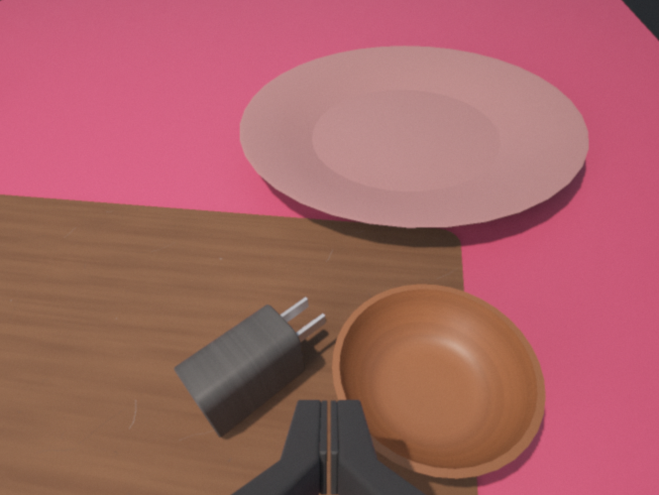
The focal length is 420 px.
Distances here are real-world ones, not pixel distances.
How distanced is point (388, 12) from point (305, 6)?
115mm

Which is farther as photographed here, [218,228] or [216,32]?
[216,32]

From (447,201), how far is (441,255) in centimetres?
3.8

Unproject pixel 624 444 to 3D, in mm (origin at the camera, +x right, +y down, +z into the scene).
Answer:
(122, 82, 171)

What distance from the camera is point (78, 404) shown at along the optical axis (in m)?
0.19

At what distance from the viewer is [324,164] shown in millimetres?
308

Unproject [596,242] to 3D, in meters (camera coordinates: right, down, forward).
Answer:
(0.159, -0.003, 0.249)

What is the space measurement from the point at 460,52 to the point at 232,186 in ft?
0.82

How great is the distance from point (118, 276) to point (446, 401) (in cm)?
19.4

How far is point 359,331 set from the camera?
192 millimetres

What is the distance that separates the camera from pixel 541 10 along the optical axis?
0.52m

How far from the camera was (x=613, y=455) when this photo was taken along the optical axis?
0.552 ft

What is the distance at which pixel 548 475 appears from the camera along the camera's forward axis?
0.16 metres

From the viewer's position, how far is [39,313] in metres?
0.23

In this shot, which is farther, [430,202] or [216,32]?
[216,32]

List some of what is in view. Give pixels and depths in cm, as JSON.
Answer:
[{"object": "bowl", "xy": [440, 380], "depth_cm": 18.9}, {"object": "plate", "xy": [413, 136], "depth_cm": 32.8}, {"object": "plug", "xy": [247, 365], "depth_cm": 16.4}]

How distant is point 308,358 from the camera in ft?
0.67
